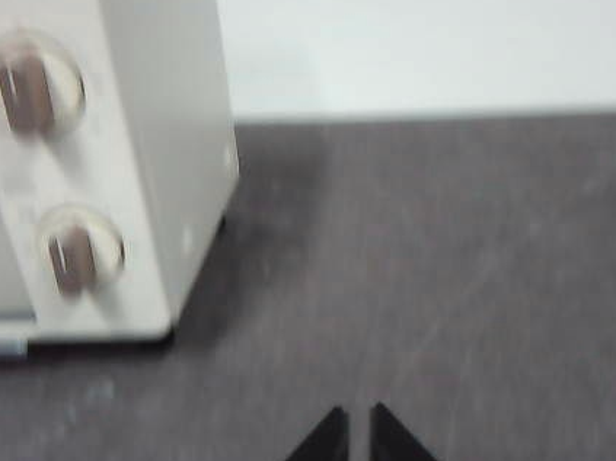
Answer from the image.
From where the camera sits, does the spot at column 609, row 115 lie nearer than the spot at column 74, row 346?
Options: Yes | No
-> No
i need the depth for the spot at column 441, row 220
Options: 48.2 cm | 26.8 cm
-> 48.2 cm
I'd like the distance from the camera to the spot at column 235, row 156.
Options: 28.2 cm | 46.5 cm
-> 46.5 cm
